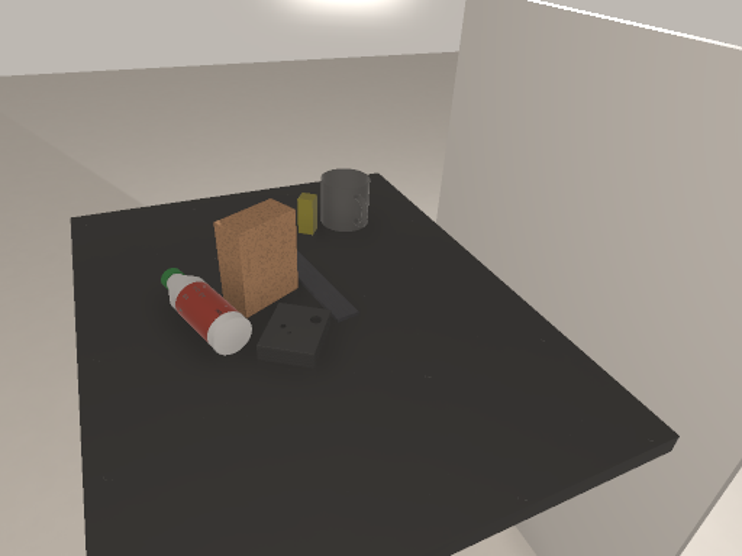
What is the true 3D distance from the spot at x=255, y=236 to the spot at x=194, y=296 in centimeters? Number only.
10.7
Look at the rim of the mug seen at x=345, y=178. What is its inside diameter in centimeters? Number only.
8.1
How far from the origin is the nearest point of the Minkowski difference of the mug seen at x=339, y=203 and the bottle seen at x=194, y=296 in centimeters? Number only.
27.0
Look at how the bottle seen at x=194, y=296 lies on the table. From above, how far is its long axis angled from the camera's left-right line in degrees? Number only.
47
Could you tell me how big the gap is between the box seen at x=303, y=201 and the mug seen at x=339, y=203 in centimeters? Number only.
1.4
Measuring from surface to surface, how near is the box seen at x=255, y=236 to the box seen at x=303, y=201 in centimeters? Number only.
13.3
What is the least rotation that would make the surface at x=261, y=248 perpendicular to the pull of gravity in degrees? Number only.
90
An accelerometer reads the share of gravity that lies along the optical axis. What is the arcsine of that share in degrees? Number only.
34
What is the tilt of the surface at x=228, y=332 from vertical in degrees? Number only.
1
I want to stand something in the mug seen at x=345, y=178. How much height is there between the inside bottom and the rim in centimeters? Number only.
7.5
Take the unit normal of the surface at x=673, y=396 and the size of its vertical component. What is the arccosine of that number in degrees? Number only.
90
